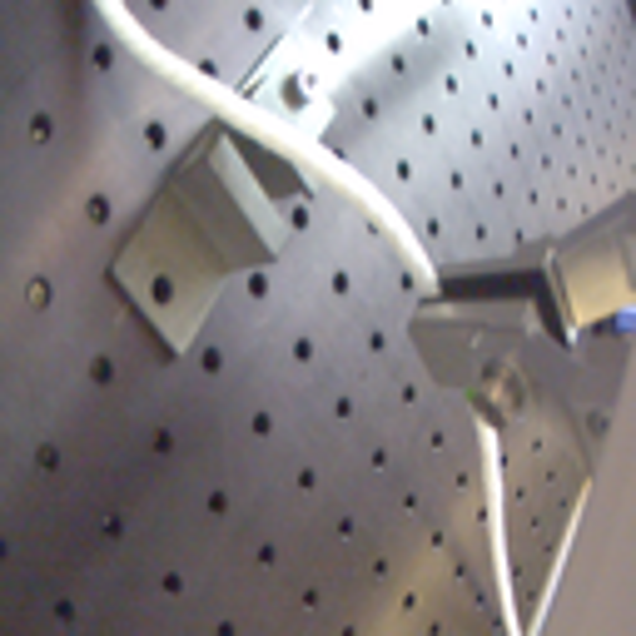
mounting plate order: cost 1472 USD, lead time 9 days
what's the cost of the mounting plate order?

1472 USD

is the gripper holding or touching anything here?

I can't make out a gripper clearly enough to say it's holding or touching anything.

Is the point at <17, 166> nearer than 230 millimeters to the camera or not?

yes

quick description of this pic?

A blurry close-up of a metal surface full of evenly spaced holes, with angled metal pieces on it and a white cable running across.

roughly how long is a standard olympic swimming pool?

50 metres

I'd like the distance from the camera to the point located at <216, 226>. (in mm) Tell me briefly.

147 millimeters.

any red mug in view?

No, there's no red mug in view.

